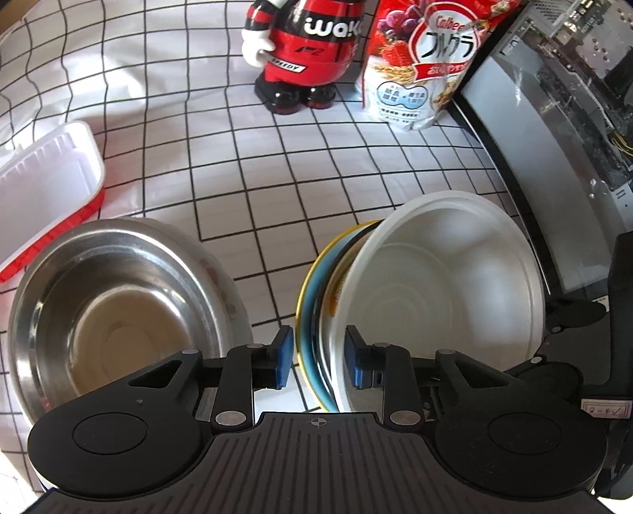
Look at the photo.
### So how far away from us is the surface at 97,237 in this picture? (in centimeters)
approximately 15.7 cm

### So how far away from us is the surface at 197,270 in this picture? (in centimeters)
approximately 16.7 cm

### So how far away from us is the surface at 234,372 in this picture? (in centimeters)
approximately 8.1 cm

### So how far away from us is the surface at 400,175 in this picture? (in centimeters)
approximately 31.7 cm

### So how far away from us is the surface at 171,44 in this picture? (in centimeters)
approximately 22.4 cm

